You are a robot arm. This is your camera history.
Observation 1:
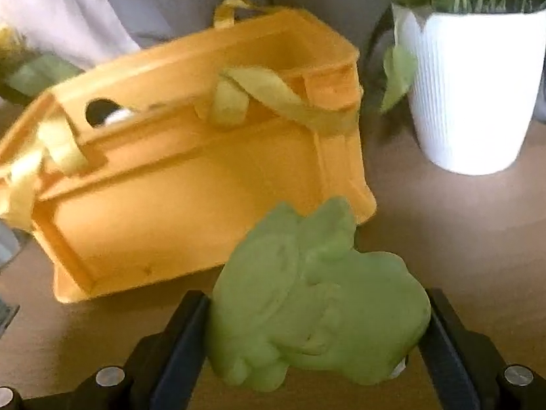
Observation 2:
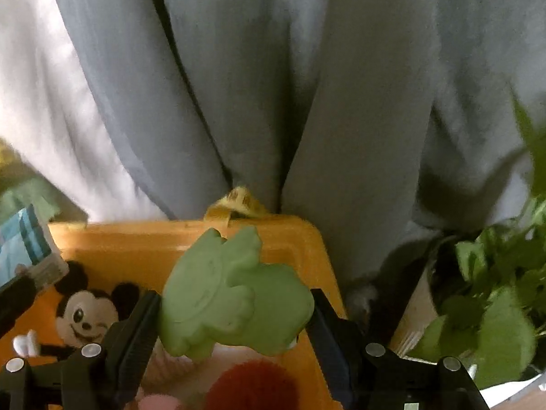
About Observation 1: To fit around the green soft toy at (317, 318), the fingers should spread 4.1 centimeters.
